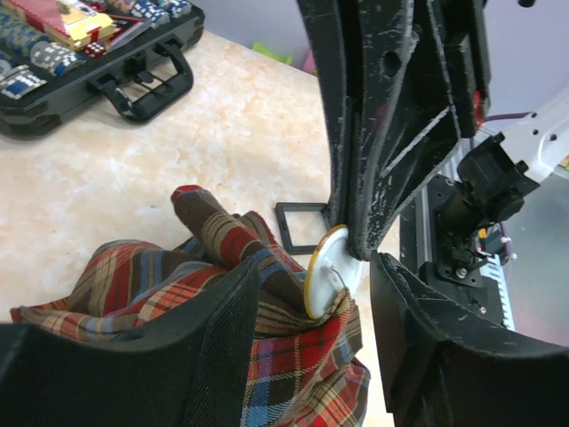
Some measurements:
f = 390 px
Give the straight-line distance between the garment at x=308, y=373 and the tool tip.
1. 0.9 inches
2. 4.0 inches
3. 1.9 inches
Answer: 3
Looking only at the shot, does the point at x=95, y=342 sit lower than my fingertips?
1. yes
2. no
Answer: 1
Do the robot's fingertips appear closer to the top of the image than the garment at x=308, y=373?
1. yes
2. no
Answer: 1
